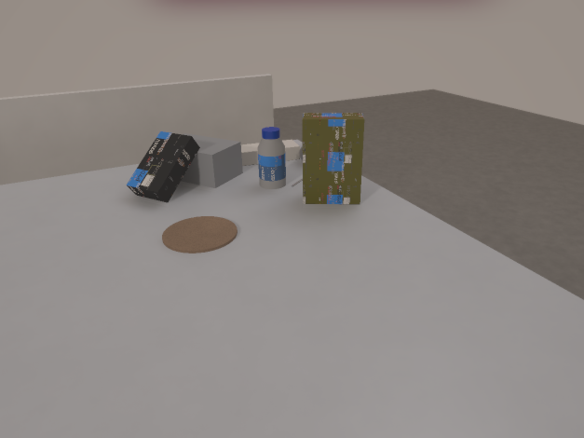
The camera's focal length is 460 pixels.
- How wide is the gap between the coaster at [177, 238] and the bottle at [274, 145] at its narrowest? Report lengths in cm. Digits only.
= 13.2
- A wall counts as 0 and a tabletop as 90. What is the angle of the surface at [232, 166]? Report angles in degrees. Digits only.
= 0
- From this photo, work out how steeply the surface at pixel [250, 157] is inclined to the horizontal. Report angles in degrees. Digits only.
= 90
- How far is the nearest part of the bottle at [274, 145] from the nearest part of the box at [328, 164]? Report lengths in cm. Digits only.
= 4.6
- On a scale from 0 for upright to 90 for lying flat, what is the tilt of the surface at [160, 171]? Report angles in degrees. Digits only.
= 55
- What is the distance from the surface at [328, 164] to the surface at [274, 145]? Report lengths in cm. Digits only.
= 11.0
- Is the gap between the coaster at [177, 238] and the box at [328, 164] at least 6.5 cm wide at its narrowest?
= yes
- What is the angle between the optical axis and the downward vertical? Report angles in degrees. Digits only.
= 64
